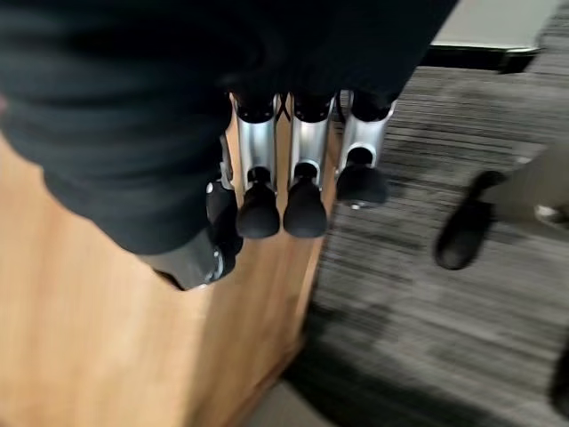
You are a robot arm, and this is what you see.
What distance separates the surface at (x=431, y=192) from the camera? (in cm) 56.9 cm
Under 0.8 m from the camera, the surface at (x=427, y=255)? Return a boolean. true
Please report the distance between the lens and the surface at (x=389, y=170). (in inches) 23.7 in
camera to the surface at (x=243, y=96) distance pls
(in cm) 10.0 cm
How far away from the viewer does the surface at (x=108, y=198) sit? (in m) 0.062 m
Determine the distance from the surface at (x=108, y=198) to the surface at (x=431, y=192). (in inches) 24.6 in
